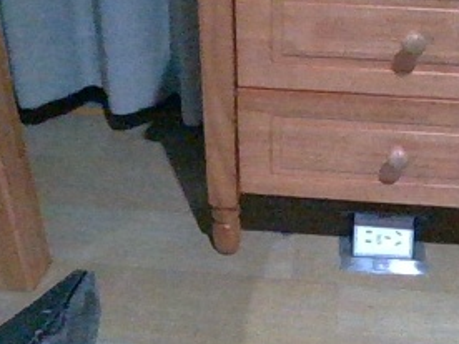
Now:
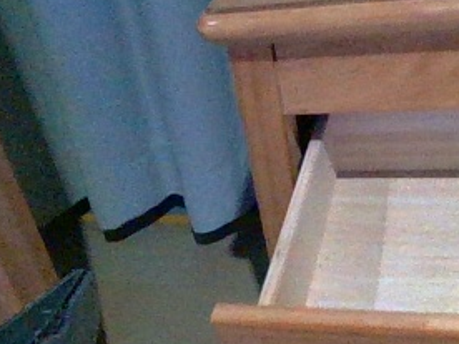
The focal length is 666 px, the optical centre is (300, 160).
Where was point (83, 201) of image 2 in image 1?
out of view
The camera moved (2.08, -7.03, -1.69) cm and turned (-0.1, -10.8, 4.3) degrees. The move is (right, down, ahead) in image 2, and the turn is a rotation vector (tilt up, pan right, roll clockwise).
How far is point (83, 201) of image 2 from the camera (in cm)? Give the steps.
Match in image 1: out of view, so can't triangulate
Depth by eye ~ 115.4 cm
